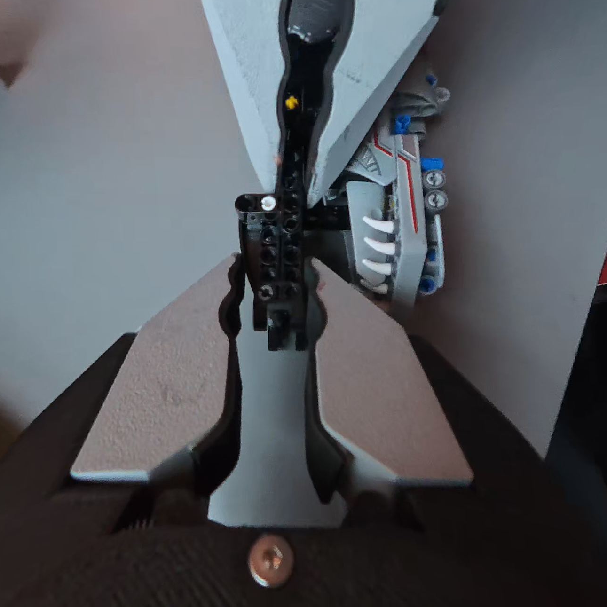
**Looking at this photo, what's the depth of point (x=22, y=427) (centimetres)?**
16.4 centimetres

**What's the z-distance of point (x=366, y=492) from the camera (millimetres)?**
68 millimetres

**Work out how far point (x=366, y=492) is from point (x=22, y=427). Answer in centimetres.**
17.0 centimetres

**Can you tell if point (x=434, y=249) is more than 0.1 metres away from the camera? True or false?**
True

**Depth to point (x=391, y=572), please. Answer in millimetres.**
50 millimetres

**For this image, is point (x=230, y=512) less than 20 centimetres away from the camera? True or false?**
True

